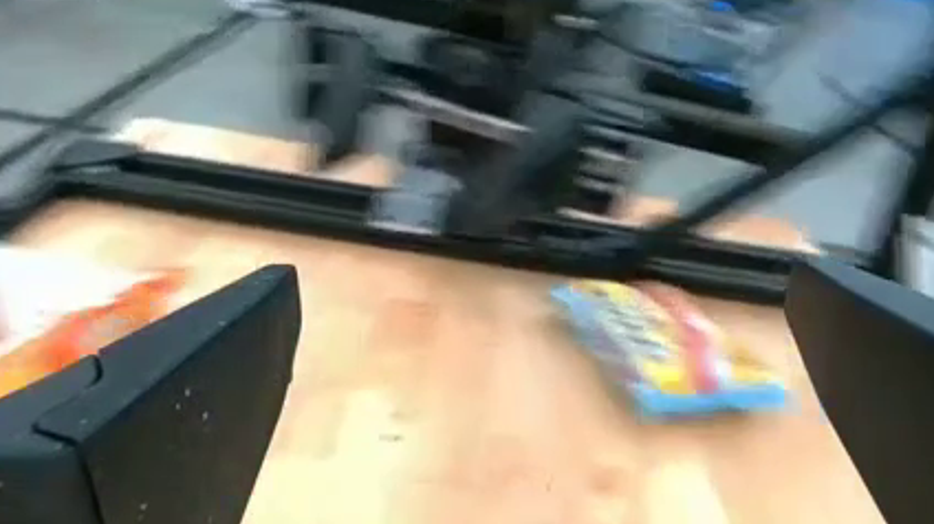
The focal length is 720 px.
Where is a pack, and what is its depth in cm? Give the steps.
Pixel: (670, 348)
Edge pixels: (565, 282), (729, 412)
Span in the image = √((729 - 565)² + (412 - 282)²) = 209 px
Physical span ≈ 14.7 cm
Depth = focal length × physical span / span in the image = 720 × 14.7 / 209 = 50.6 cm
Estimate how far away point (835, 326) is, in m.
0.094
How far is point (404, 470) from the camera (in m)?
0.418
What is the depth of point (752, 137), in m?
0.822
